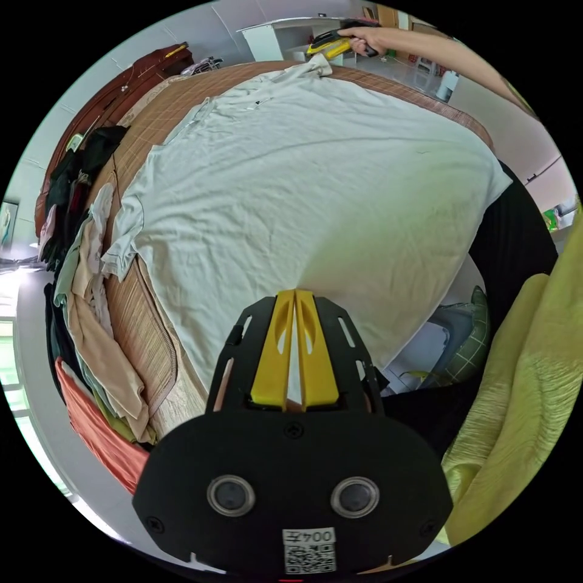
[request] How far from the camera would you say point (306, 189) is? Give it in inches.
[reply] 9.1 in.
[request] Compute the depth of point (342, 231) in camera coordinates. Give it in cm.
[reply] 20.9 cm.
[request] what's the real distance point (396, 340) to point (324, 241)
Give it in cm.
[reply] 15.4 cm.
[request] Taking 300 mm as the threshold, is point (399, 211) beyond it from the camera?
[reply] No.
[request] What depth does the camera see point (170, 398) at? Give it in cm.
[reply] 25.8 cm.
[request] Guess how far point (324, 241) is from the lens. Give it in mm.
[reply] 214 mm.
